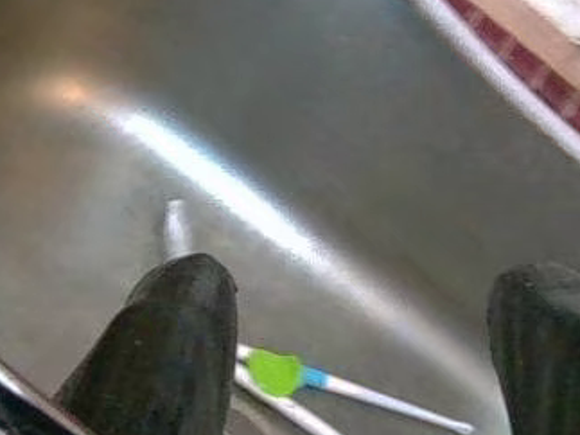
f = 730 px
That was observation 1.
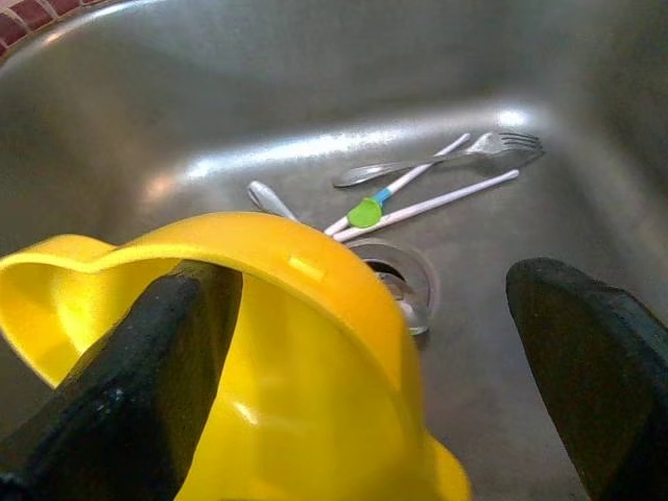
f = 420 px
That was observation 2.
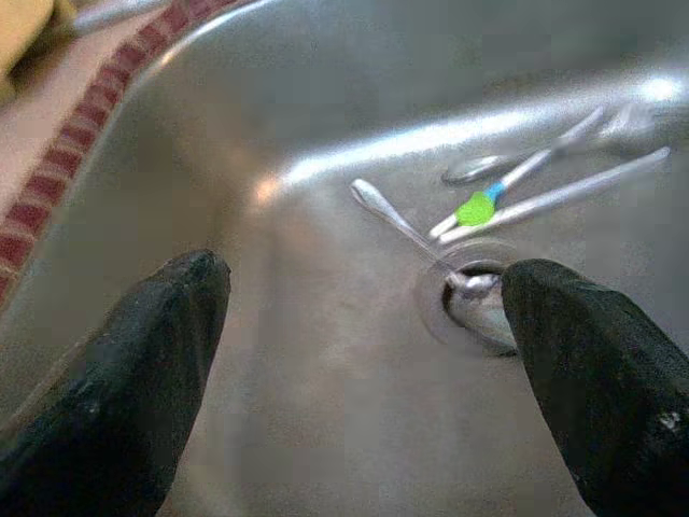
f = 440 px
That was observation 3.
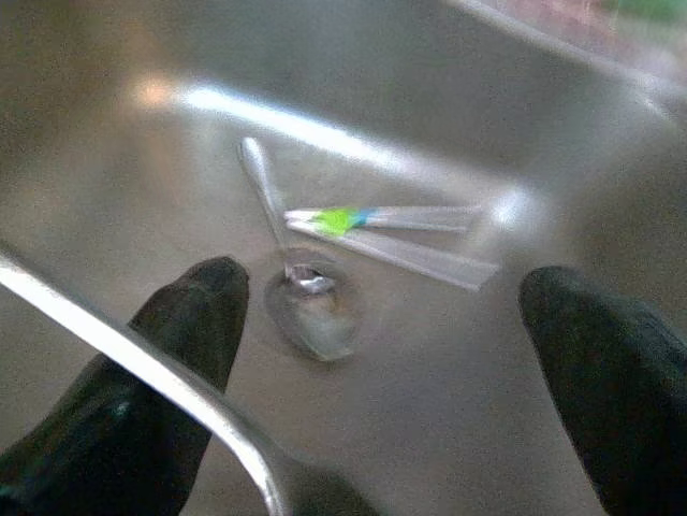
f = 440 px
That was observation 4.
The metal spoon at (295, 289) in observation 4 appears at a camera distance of 29.3 cm.
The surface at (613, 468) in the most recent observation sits 7.0 cm from the camera.
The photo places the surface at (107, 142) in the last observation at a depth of 29.8 cm.
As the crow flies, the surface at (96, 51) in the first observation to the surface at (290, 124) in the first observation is 9.8 cm.
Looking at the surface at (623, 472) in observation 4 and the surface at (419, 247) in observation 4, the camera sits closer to the surface at (623, 472) in observation 4.
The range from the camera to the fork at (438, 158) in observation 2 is 34.6 cm.
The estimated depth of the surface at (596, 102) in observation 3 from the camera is 30.0 cm.
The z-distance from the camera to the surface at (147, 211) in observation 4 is 28.8 cm.
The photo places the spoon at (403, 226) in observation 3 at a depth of 32.9 cm.
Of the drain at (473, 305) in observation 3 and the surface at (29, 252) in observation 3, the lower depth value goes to the surface at (29, 252) in observation 3.
